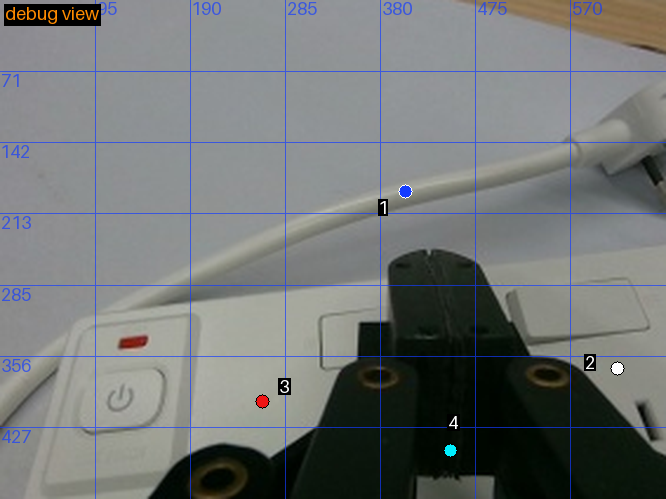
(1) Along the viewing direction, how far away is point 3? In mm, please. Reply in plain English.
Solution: Point 3 appears at a camera distance of 112 millimetres.
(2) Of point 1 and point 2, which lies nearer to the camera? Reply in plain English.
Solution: Of point 1 and point 2, the camera is closer to point 2.
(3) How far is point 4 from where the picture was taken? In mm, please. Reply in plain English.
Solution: Point 4 has a depth from the camera of 76 millimetres.
